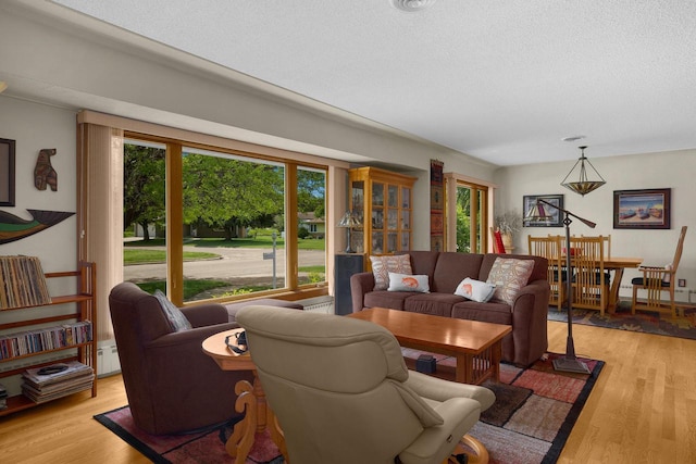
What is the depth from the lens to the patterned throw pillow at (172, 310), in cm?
260.4
